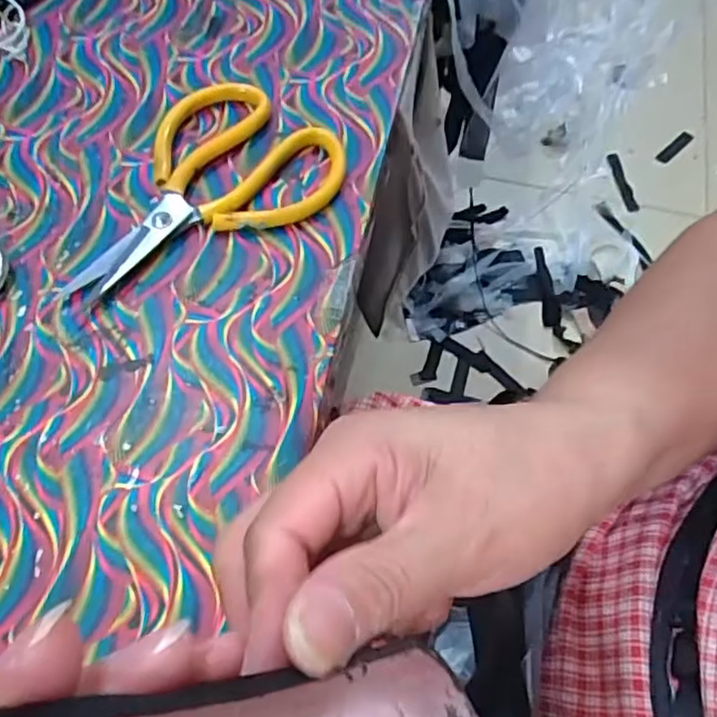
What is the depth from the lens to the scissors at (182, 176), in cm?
37.6
